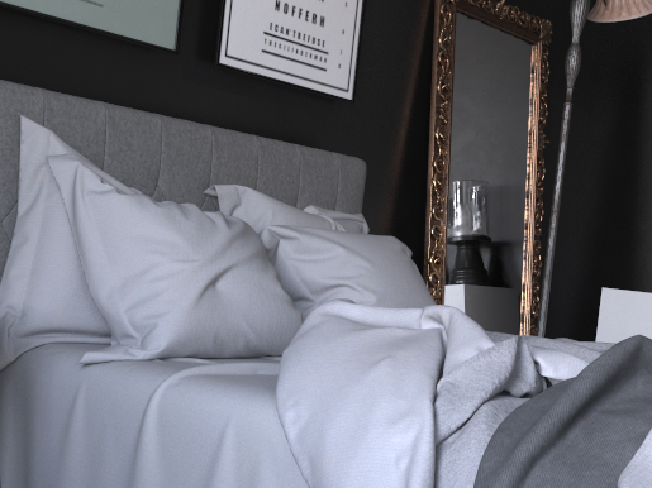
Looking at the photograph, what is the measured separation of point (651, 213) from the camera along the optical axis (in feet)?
19.5

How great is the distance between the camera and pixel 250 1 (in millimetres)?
4088

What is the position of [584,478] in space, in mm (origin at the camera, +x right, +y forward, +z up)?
(437, 1879, -397)

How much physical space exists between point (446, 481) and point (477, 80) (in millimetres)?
3467

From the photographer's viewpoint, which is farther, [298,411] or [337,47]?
[337,47]

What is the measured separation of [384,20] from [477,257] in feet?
3.95

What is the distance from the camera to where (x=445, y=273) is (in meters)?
5.00

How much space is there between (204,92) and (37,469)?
1.61m

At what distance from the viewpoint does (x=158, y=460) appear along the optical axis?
8.58ft

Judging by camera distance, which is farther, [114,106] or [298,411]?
[114,106]

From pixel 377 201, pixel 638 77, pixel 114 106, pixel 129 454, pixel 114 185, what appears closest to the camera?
pixel 129 454

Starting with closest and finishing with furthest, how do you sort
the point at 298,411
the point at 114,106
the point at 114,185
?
the point at 298,411
the point at 114,185
the point at 114,106

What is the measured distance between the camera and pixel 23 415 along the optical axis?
9.71ft

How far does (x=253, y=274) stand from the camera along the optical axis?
10.4ft

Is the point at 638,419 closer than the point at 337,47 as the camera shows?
Yes

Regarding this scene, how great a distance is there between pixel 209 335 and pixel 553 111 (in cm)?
346

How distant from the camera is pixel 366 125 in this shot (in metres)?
4.74

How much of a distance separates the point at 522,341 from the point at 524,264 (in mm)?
3253

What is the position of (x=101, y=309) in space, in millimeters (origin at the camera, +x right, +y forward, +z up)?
(-604, 3025, -176)

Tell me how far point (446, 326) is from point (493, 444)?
0.61 m

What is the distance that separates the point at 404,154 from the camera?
4.97 m

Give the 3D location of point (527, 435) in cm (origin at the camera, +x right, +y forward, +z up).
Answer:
(36, 196, -34)

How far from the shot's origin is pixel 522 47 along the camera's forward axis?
5577 mm
